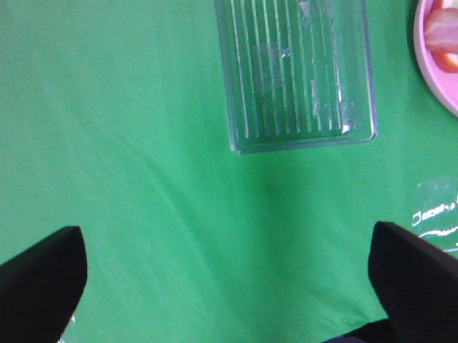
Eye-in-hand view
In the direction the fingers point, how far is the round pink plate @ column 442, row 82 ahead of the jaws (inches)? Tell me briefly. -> Looks like 9.7 inches.
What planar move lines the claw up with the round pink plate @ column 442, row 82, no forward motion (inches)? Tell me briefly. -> 8.4 inches to the right and 0.6 inches up, roughly.
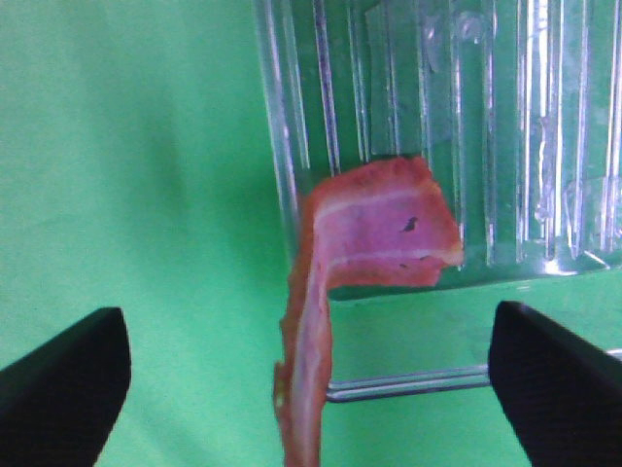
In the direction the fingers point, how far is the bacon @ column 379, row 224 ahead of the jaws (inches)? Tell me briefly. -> Looks like 2.3 inches.
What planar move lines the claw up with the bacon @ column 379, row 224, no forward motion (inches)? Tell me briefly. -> 1.0 inches to the right and 0.3 inches up, roughly.
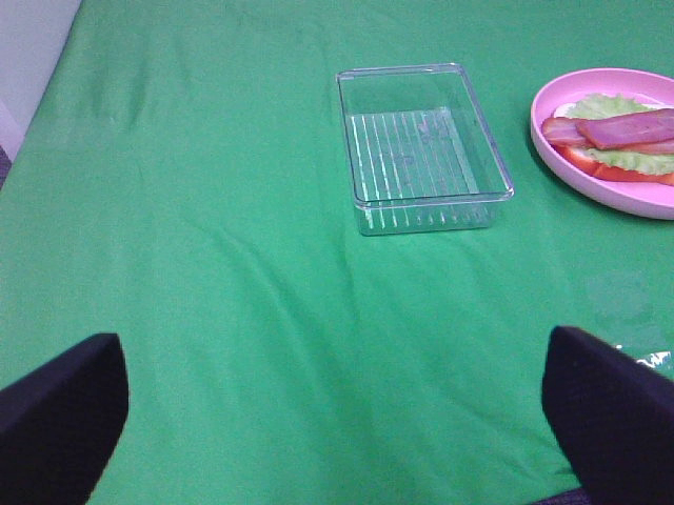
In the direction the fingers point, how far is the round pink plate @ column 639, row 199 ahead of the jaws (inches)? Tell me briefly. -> Looks like 12.7 inches.
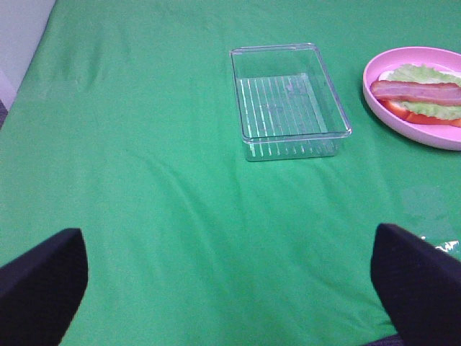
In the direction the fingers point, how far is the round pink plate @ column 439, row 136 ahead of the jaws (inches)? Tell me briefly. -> Looks like 12.7 inches.
